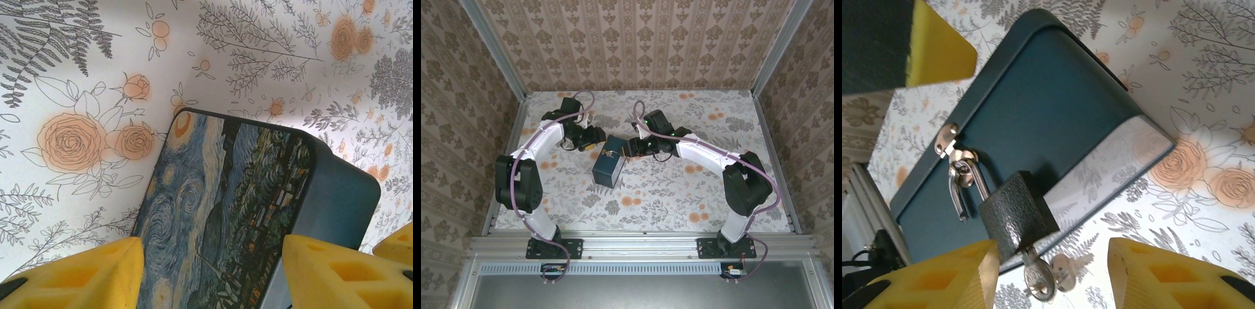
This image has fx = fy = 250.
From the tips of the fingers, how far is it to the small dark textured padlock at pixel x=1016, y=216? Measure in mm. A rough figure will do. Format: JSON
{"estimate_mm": 21}
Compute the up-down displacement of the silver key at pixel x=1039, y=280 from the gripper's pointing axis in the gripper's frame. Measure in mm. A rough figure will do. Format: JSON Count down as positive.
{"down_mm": 16}
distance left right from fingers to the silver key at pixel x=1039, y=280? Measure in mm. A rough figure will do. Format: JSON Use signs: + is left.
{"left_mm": 6}
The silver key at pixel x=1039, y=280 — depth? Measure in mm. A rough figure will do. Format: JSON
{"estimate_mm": 100}
